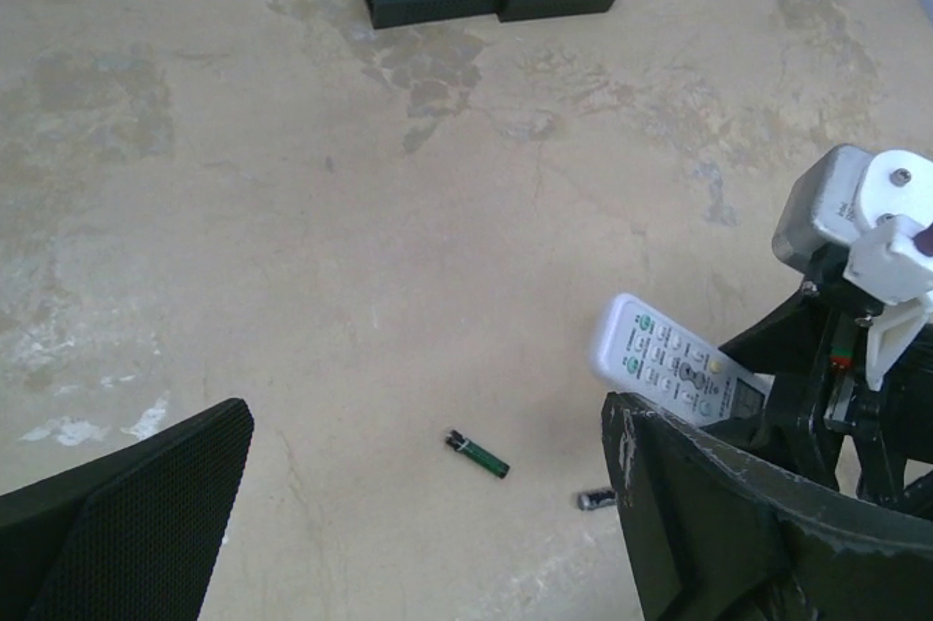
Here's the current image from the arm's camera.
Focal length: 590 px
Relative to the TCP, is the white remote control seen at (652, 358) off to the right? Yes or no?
Yes.
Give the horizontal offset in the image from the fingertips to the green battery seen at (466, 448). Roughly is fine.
1 cm right.
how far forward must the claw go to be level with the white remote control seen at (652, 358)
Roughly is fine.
10 cm.
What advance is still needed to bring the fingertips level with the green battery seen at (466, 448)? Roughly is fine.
10 cm.
